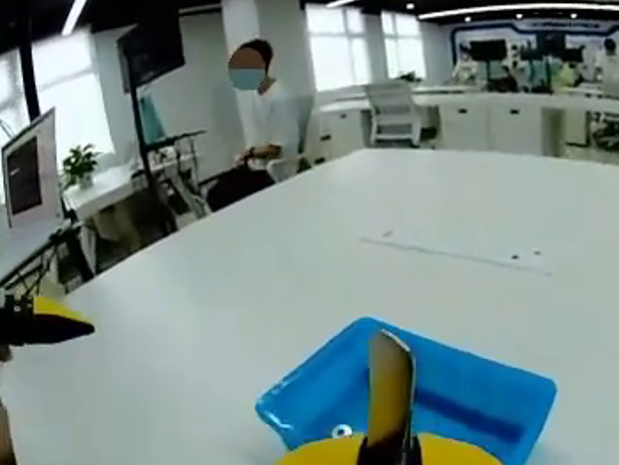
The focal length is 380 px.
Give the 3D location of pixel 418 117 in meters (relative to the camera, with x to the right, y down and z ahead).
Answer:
(0.816, -0.907, 2.724)

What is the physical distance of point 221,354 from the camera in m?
0.381

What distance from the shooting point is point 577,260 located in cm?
37.9

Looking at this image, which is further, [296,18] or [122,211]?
[296,18]

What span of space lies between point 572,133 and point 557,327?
433.8 cm

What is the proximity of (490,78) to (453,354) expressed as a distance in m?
5.295

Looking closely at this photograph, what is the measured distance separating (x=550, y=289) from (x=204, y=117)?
459.1 centimetres

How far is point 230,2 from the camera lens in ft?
12.081

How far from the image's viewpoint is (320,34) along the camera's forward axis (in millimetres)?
4985

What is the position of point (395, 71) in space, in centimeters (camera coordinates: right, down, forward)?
(129.5, -265.1, 559.1)

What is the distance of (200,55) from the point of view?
4201 millimetres

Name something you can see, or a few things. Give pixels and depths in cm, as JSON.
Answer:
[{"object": "blue container", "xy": [474, 395], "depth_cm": 23.1}]

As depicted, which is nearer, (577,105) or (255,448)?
(255,448)

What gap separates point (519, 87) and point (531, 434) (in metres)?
5.560

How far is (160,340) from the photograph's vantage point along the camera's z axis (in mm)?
429

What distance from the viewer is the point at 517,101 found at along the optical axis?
2.114 meters

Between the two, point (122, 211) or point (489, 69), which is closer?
point (122, 211)

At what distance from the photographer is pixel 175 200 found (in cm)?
240.6
